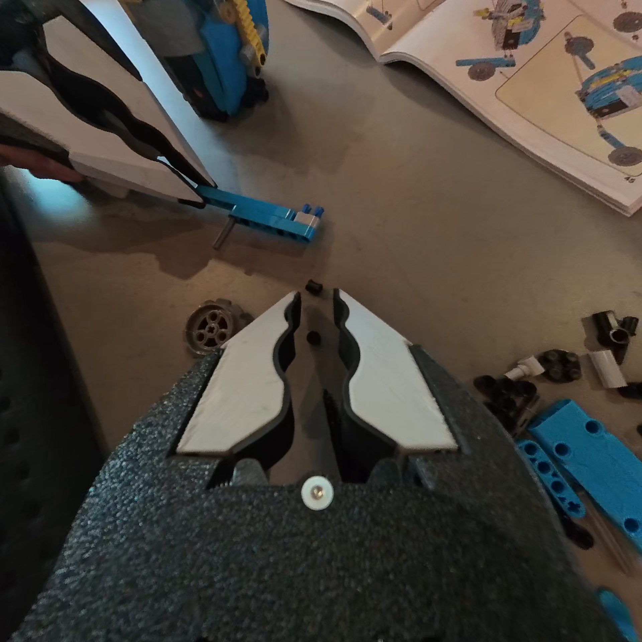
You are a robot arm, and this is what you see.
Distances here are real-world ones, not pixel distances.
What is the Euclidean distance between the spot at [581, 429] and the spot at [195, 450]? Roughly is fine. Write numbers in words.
Fifteen centimetres
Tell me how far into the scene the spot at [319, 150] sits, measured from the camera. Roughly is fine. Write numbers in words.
Nineteen centimetres
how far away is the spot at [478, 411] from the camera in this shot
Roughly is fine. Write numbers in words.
Seven centimetres
